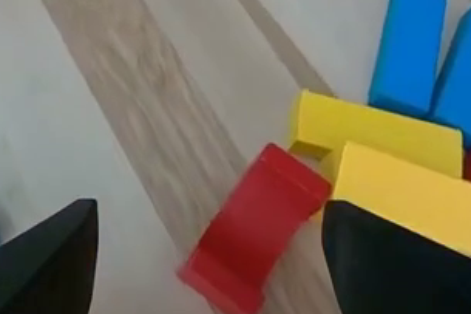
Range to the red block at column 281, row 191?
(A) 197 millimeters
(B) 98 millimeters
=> (A) 197 millimeters
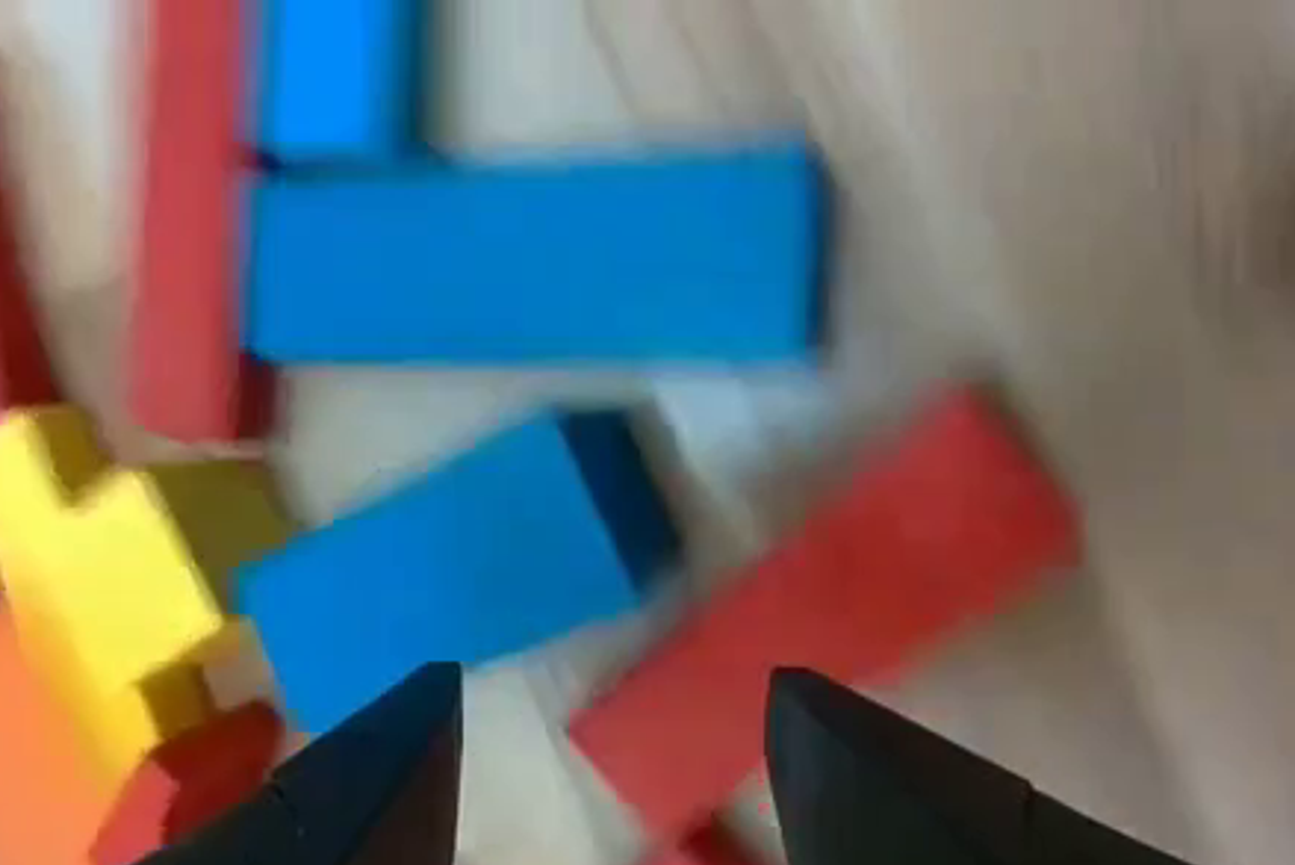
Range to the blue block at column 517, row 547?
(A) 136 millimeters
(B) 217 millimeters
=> (A) 136 millimeters
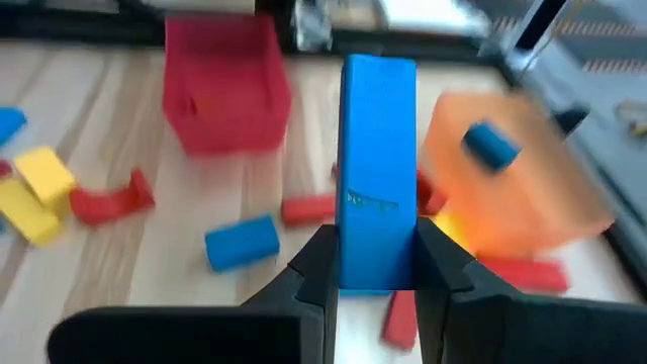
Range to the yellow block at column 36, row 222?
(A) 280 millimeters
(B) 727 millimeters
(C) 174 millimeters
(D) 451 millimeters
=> (A) 280 millimeters
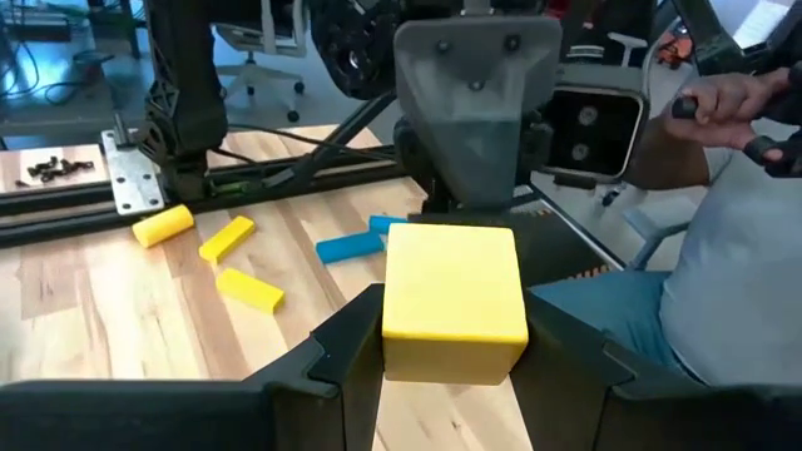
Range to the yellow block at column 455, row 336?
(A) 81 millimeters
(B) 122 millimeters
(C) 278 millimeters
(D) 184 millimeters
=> (A) 81 millimeters
